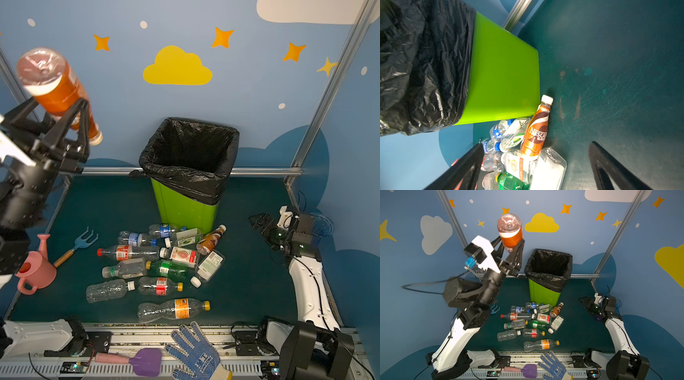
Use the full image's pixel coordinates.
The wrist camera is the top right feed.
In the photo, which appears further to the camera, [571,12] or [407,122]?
[571,12]

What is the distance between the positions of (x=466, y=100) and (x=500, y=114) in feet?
0.277

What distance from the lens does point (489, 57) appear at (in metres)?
0.244

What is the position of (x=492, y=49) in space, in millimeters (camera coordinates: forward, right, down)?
(253, -95, -86)

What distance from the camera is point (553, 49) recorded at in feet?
1.104

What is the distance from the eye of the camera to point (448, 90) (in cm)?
18.0

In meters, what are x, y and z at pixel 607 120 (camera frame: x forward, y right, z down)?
(0.210, 0.148, 0.059)

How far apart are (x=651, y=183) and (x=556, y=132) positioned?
0.575ft

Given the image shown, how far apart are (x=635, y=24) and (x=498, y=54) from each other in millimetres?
285

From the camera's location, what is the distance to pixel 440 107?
17.0 cm

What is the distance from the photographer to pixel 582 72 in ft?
0.852

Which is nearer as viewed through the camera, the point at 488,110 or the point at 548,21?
the point at 488,110

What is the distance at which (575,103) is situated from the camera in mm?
262

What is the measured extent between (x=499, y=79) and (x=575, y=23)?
247mm

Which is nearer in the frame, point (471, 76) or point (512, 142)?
point (471, 76)

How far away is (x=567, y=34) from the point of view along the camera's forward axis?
0.307 metres

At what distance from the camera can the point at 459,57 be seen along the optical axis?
0.198 meters

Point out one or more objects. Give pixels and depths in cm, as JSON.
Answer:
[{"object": "Nescafe bottle", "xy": [536, 131], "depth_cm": 27.9}, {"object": "lime-green bin", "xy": [503, 74], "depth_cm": 26.5}]
